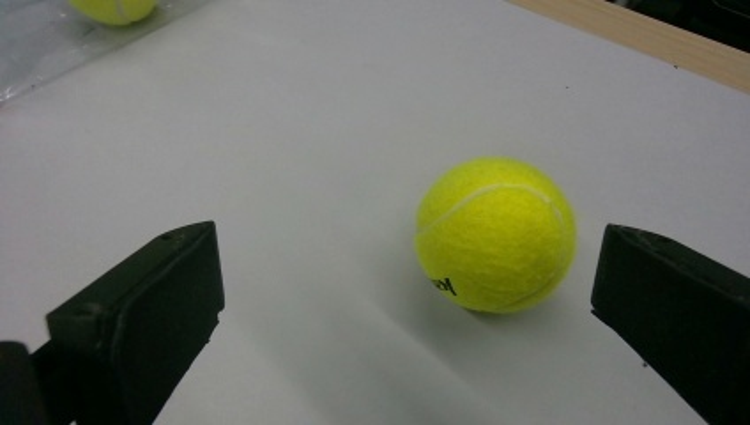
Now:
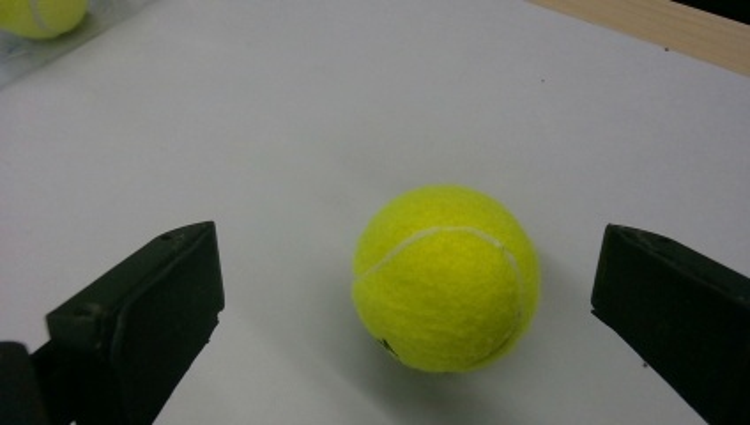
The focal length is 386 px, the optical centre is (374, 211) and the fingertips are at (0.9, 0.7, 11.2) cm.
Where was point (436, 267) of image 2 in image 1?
[499, 213]
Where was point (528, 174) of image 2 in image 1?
[555, 164]
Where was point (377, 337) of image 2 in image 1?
[438, 279]
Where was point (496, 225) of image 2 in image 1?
[544, 186]
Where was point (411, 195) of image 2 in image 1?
[472, 161]
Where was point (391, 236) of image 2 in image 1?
[459, 191]
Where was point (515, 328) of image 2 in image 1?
[558, 271]
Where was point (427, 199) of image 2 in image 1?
[487, 164]
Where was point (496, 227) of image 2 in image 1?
[545, 188]
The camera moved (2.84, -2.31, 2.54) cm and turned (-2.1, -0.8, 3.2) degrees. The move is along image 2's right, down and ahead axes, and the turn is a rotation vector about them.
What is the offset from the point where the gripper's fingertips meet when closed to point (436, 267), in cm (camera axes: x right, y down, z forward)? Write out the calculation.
Match in image 1: (499, 213)
Lens distortion: small
Without the rotation = (499, 213) rotated by (2.1, 0.8, -3.2) degrees = (505, 192)
Parallax in y = 192 - 267 = -75 px
Pixels from centre = 192 - 211 = -19 px
Depth = (focal length * move down - pixels from centre * move ahead) / parallax = (386 * (-2.31) - (-19) * 2.54) / (-75) = (-891.66 - (-48.26)) / (-75) = -843.4 / (-75) = 11.2 cm
Right of the camera = (x - centre x) * depth / focal length = (436 - 374) * 11.2 / 386 = 1.8 cm
Down from the camera = (y - centre y) * depth / focal length = (267 - 211) * 11.2 / 386 = 1.6 cm
From the fingertips = (right, down, depth) - fingertips = (1.8, 1.6, 11.2) - (0.9, 0.7, 11.2) = (0.9, 0.9, 0.0) cm
Between the fingers? yes
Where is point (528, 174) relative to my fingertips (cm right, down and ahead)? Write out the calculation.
Match in image 1: (555, 164)
Lens distortion: small
Without the rotation = (555, 164) rotated by (2.1, 0.8, -3.2) degrees = (559, 139)
Parallax in y = 139 - 174 = -35 px
Pixels from centre = 139 - 211 = -72 px
Depth = (focal length * move down - pixels from centre * move ahead) / parallax = (386 * (-2.31) - (-72) * 2.54) / (-35) = (-891.66 - (-182.88)) / (-35) = -708.78 / (-35) = 20.3 cm
Right of the camera = (x - centre x) * depth / focal length = (528 - 374) * 20.3 / 386 = 8.1 cm
Down from the camera = (y - centre y) * depth / focal length = (174 - 211) * 20.3 / 386 = -1.9 cm
From the fingertips = (right, down, depth) - fingertips = (8.1, -1.9, 20.3) - (0.9, 0.7, 11.2) = (7.2, -2.6, 9.1) cm
Between the fingers? no
